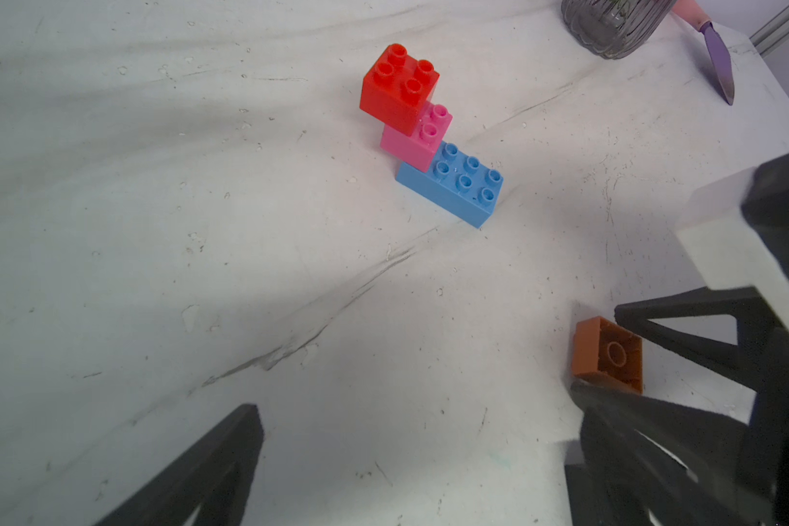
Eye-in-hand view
In gripper coordinates, how is the pink brick at (415, 148) offset from the fingertips?
(a) left: 0.6 centimetres, up: 4.7 centimetres, forward: 12.3 centimetres
(b) left: 0.6 centimetres, down: 4.7 centimetres, forward: 12.3 centimetres
(a)
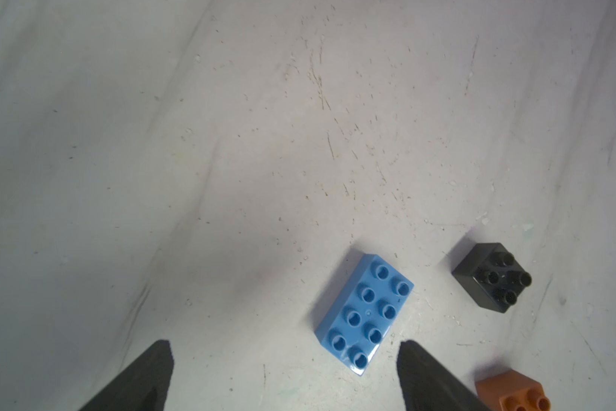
In gripper coordinates, how is the orange-brown brick at (512, 394) offset from the fingertips?
(a) left: 14.3 centimetres, down: 8.1 centimetres, forward: 3.2 centimetres
(b) left: 14.3 centimetres, up: 8.1 centimetres, forward: 3.2 centimetres
(c) right: 14.3 centimetres, down: 8.1 centimetres, forward: 3.2 centimetres
(d) right: 14.3 centimetres, up: 8.1 centimetres, forward: 3.2 centimetres
(c)
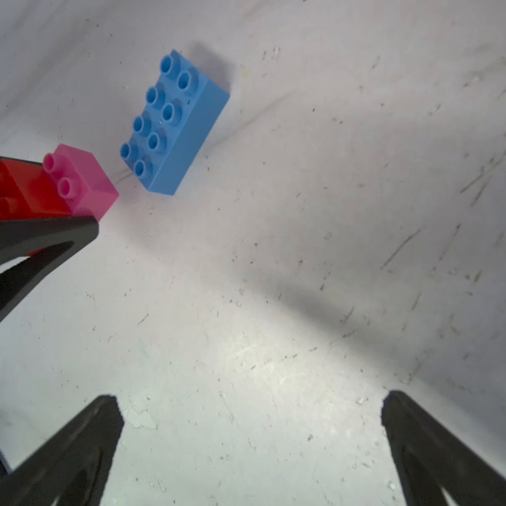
In gripper coordinates, how is the blue brick at (186, 100) offset from the fingertips?
(a) right: 3.2 centimetres, down: 8.5 centimetres, forward: 9.5 centimetres
(b) left: 3.2 centimetres, up: 8.5 centimetres, forward: 9.5 centimetres
(c) right: 3.2 centimetres, up: 8.5 centimetres, forward: 9.5 centimetres
(d) left: 3.2 centimetres, down: 8.5 centimetres, forward: 9.5 centimetres
(b)
